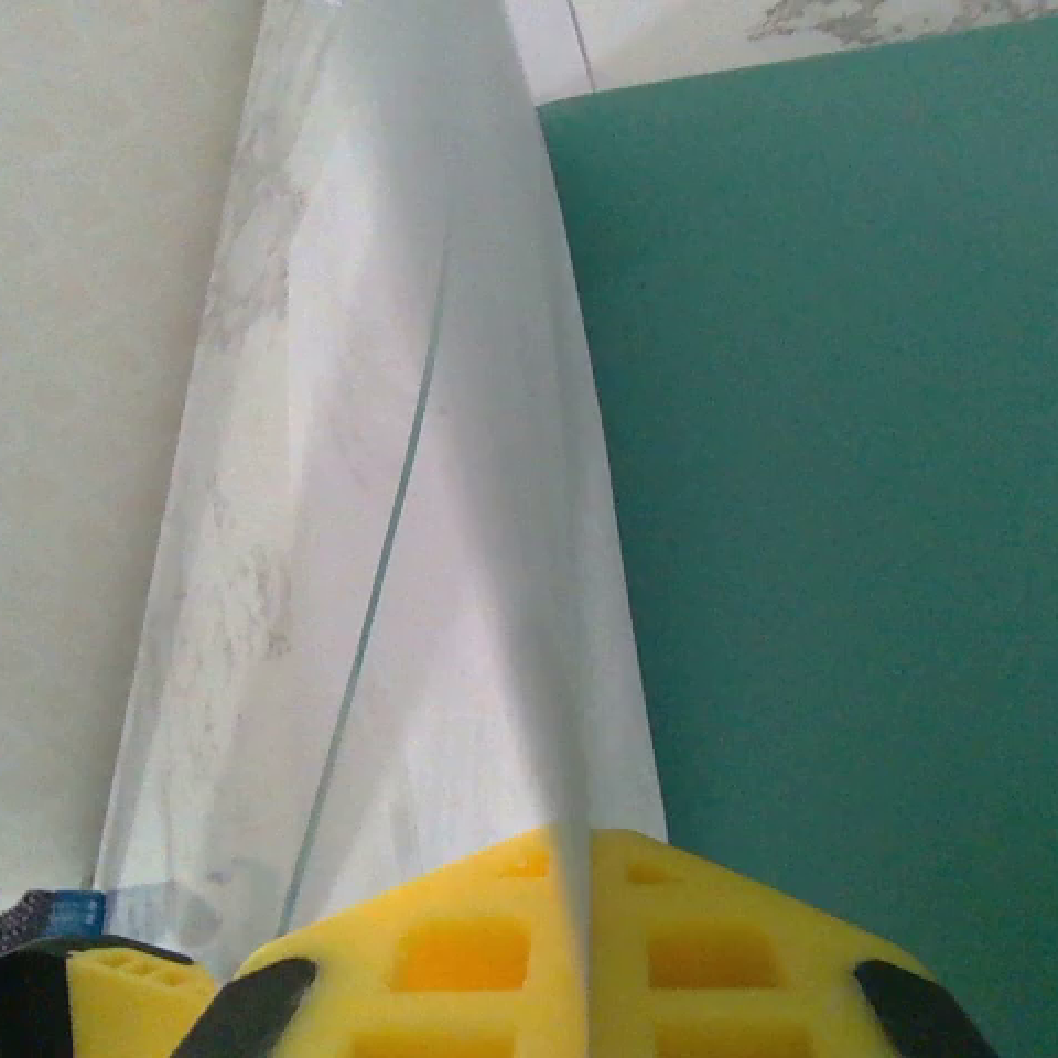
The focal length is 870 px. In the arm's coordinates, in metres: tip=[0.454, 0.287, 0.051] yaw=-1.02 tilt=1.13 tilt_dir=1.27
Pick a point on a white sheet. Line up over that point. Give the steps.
White sheet: pixel (386, 682)
Where the gripper would land: (795, 864)
Error right in the image ≈ -0.139 m
Error up in the image ≈ 0.041 m
Image right, in the arm's axes = (cos(yaw), sin(yaw)) = (cos(-1.02), sin(-1.02)) = (0.523, -0.852)
Image up, in the arm's axes = (-sin(yaw), cos(yaw)) = (0.852, 0.523)
Move = error right · image right + error up · image up = -0.139 · (0.523, -0.852) + 0.041 · (0.852, 0.523) = (-0.038, 0.140) m
New position = tip + move = (0.454, 0.287) + (-0.038, 0.140) = (0.416, 0.427) m
Length of the move = √((-0.038)² + 0.140²) = 0.145 m
Already lined up (within 0.02 m)? 0.145 ≥ 0.02, so no
